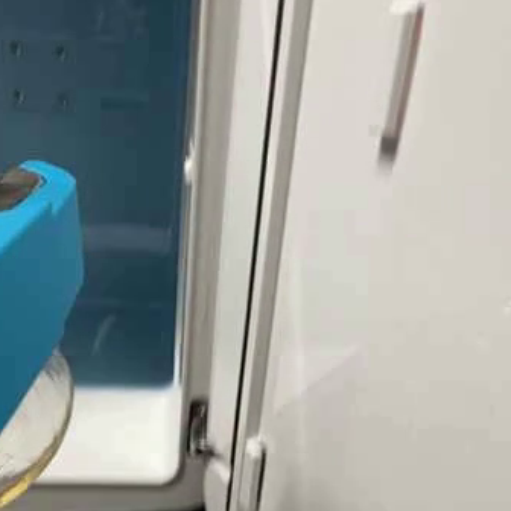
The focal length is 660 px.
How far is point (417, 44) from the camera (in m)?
0.18
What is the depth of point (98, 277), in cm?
52.2
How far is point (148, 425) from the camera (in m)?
0.39
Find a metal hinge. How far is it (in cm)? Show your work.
Pixel: (199, 447)
Endpoints: (199, 399), (199, 455)
Size in pixels = 455 - 399 = 56 px
Actual size ≈ 2.8 cm
Depth = focal length · actual size / size in pixels = 660 · 2.8 / 56 = 33.0 cm
